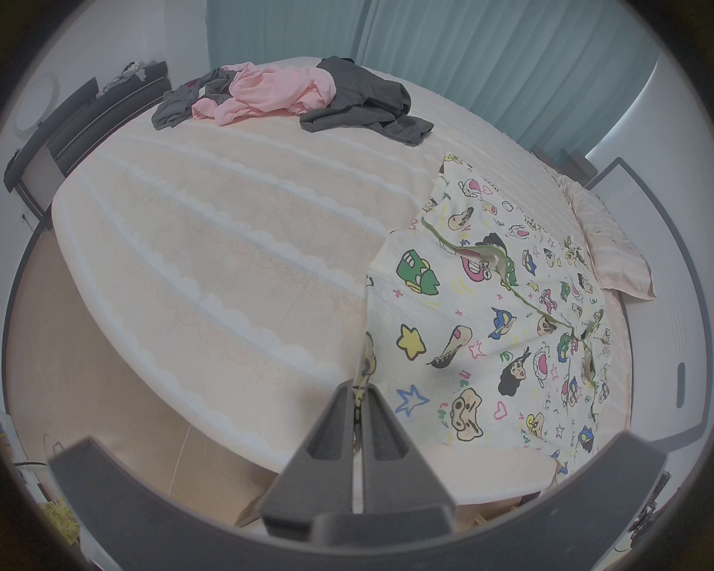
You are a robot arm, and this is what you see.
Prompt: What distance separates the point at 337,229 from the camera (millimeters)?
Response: approximately 192 mm

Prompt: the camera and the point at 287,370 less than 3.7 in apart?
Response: no

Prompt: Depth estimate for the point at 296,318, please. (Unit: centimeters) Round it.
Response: approximately 15 cm

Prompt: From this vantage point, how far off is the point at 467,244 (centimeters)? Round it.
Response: approximately 19 cm

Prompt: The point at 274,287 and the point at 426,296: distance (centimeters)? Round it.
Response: approximately 13 cm

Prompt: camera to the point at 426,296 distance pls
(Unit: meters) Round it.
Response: approximately 0.16 m

